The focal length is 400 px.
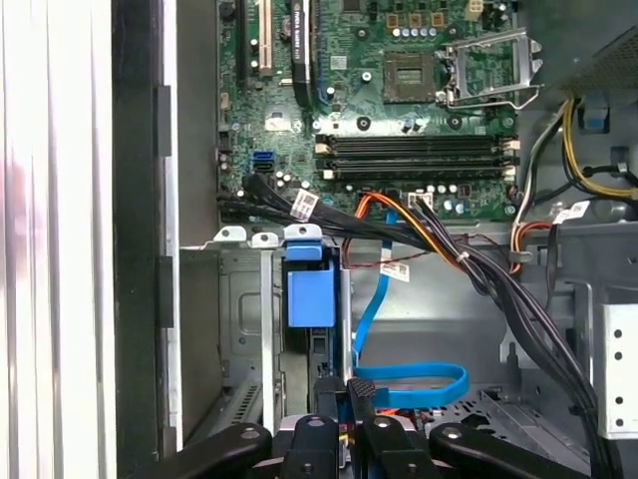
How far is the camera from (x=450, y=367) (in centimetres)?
20.5

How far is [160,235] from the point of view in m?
0.175

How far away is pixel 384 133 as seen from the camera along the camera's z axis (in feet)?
1.072

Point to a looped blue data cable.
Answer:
(410,385)

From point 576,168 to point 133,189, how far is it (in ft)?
0.992

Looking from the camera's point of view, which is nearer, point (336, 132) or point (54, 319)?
point (336, 132)

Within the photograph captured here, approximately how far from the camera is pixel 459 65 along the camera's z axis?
0.319 metres

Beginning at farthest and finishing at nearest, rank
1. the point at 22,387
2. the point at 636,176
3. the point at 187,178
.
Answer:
the point at 22,387 → the point at 636,176 → the point at 187,178

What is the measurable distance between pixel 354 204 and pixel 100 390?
27.9 cm

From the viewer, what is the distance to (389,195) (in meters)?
0.302

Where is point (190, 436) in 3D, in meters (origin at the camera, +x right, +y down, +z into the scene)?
(-0.076, 0.114, 0.234)

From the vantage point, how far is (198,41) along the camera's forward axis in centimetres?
27.7

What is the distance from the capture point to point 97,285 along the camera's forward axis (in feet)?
1.151

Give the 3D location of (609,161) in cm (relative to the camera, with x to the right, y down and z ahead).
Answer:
(24.9, -7.2, 33.2)

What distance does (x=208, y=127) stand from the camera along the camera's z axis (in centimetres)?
29.8

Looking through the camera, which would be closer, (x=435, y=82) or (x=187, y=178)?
(x=187, y=178)

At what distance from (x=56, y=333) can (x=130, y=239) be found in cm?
25.1

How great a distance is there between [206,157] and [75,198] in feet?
0.494
